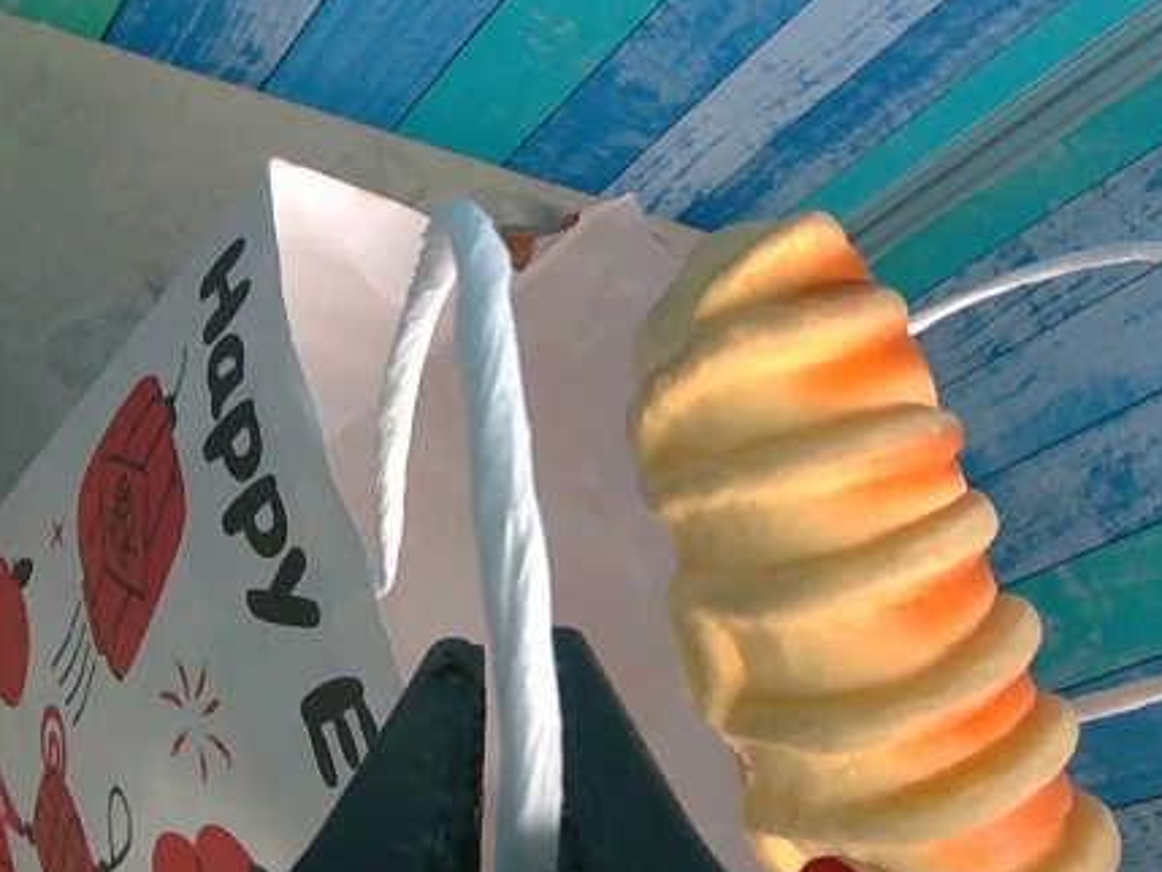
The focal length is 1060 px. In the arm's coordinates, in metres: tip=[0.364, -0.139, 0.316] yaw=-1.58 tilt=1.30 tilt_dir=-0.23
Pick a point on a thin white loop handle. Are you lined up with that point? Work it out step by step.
Thin white loop handle: at (540, 737)
Spot straight below the gripper: (507, 687)
Error right in the image ≈ -0.009 m, after correcting for the viewing angle (in raw pixels, the point is right of the landing spot)
Error up in the image ≈ -0.012 m
Image right, in the arm's axes = (cos(yaw), sin(yaw)) = (cos(-1.58), sin(-1.58)) = (-0.009, -1.000)
Image up, in the arm's axes = (-sin(yaw), cos(yaw)) = (1.000, -0.009)
Move = error right × image right + error up × image up = -0.009 × (-0.009, -1.000) + (-0.012) × (1.000, -0.009) = (-0.012, 0.009) m
New position = tip + move = (0.364, -0.139) + (-0.012, 0.009) = (0.352, -0.130) m
Length of the move = √((-0.012)² + 0.009²) = 0.015 m
Lined up (within 0.02 m)? 0.015 < 0.02, so yes
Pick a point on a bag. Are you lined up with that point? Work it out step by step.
Bag: at (144, 683)
Spot straight below the gripper: (507, 687)
Error right in the image ≈ 0.008 m, after correcting for the viewing angle (in raw pixels, the point is left of the landing spot)
Error up in the image ≈ 0.046 m
Image right, in the arm's axes = (cos(yaw), sin(yaw)) = (cos(-1.58), sin(-1.58)) = (-0.009, -1.000)
Image up, in the arm's axes = (-sin(yaw), cos(yaw)) = (1.000, -0.009)
Move = error right × image right + error up × image up = 0.008 × (-0.009, -1.000) + 0.046 × (1.000, -0.009) = (0.046, -0.008) m
New position = tip + move = (0.364, -0.139) + (0.046, -0.008) = (0.410, -0.147) m
Length of the move = √(0.046² + (-0.008)²) = 0.047 m
Lined up (within 0.02 m)? 0.047 ≥ 0.02, so no
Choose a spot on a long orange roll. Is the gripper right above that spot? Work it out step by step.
Long orange roll: at (854, 645)
Spot straight below the gripper: (507, 687)
Error right in the image ≈ 0.069 m
Error up in the image ≈ 0.027 m
Image right, in the arm's axes = (cos(yaw), sin(yaw)) = (cos(-1.58), sin(-1.58)) = (-0.009, -1.000)
Image up, in the arm's axes = (-sin(yaw), cos(yaw)) = (1.000, -0.009)
Move = error right × image right + error up × image up = 0.069 × (-0.009, -1.000) + 0.027 × (1.000, -0.009) = (0.026, -0.069) m
New position = tip + move = (0.364, -0.139) + (0.026, -0.069) = (0.390, -0.208) m
Length of the move = √(0.026² + (-0.069)²) = 0.074 m
Lined up (within 0.02 m)? 0.074 ≥ 0.02, so no
